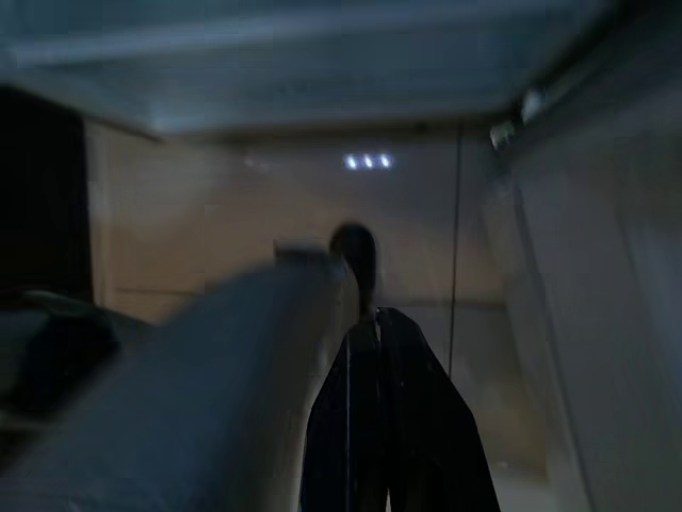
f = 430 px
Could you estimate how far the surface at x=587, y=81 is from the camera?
12.6 inches
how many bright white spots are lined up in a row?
there are three bright white spots in a row.
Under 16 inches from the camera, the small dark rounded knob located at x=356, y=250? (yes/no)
No
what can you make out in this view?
tiled surface, light reflections, blurry gray-blue shape, dark rounded thing, pale panels, black gripper jaws
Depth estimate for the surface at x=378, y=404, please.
3.0 inches
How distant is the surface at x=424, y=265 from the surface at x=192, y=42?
16.6 inches
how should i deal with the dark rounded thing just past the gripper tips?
go slowly and get a clearer view before touching it, since it's too dark and blurry to tell what it is.
